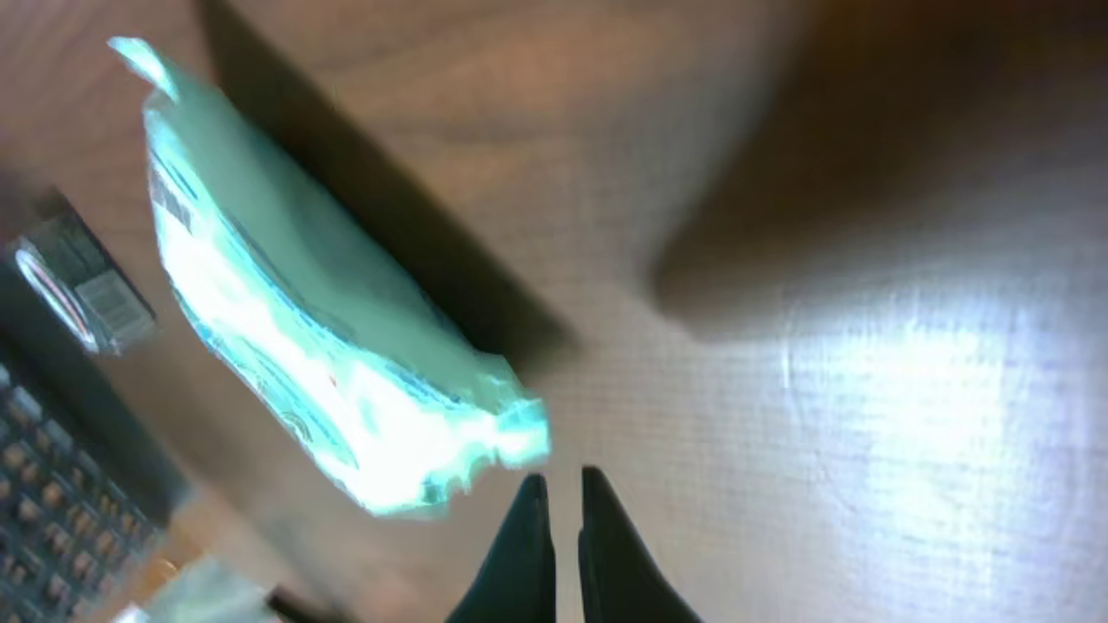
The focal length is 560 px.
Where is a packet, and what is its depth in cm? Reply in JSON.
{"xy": [405, 407], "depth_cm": 11.9}
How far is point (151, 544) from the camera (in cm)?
52.2
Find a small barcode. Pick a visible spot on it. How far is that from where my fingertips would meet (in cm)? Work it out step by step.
Where the fingertips would meet: pixel (547, 515), depth ≈ 9.5 cm
Small barcode: pixel (109, 300), depth ≈ 27.8 cm
Ahead = object depth - fingertip depth = 27.8 - 9.5 = 18.3 cm
Right of the fingertips ≈ -21.9 cm
Down from the fingertips ≈ -3.9 cm
Total distance = √(ahead² + right² + down²) = √(18.3² + (-21.9)² + (-3.9)²) = 28.8 cm
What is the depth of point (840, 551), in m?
0.115
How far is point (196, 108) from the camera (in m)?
0.126
